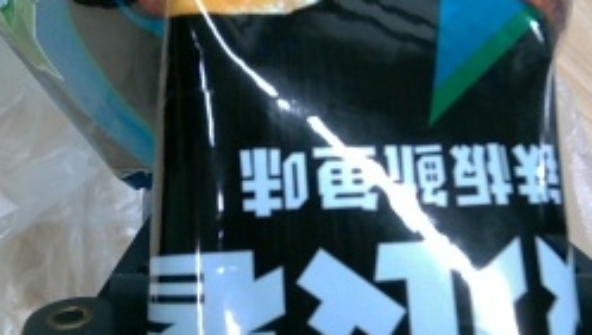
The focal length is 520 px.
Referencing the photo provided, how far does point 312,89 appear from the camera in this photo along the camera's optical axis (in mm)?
63

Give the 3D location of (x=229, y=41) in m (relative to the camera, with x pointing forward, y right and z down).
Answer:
(0.063, -0.008, -0.015)

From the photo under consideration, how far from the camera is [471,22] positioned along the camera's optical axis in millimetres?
65

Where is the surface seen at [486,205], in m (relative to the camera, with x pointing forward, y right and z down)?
(0.062, 0.023, 0.005)

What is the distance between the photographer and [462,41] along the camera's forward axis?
0.211 ft

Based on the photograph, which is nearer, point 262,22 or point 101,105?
point 262,22

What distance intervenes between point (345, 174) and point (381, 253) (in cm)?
1.0

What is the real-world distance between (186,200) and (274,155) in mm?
12

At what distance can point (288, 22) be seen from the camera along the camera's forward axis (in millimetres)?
63

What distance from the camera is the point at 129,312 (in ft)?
0.251

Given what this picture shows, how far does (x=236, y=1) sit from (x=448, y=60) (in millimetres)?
27

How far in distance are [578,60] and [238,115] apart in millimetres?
374

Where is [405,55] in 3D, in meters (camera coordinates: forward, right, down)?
(0.064, 0.013, -0.014)

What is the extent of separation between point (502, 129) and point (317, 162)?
0.023 m

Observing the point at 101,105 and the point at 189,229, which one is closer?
the point at 189,229

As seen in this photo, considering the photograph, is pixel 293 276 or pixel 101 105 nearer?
pixel 293 276

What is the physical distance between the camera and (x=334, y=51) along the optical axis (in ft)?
0.207

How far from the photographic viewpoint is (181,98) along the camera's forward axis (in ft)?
0.208

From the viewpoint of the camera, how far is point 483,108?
2.50 inches

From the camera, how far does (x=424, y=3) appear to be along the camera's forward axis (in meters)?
0.065
